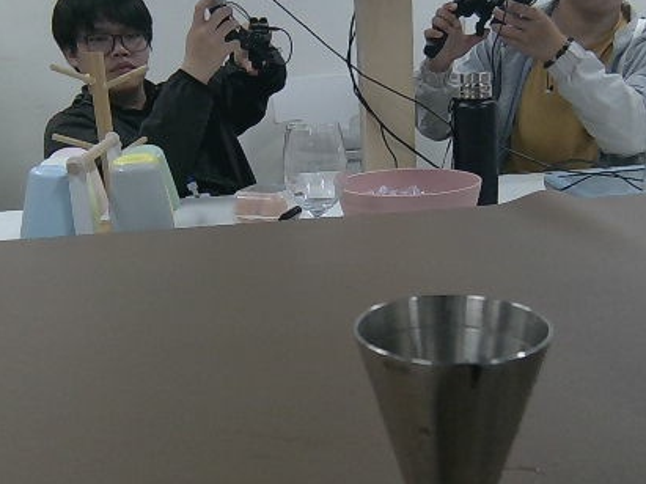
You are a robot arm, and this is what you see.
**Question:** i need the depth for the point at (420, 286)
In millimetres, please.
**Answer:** 557 millimetres

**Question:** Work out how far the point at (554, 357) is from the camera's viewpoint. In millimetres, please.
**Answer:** 426 millimetres

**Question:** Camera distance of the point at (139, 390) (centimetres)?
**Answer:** 41.4 centimetres

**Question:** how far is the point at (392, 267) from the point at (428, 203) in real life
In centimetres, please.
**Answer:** 31.4 centimetres

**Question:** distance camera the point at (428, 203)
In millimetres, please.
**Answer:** 906 millimetres

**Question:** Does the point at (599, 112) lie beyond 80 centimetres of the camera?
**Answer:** Yes

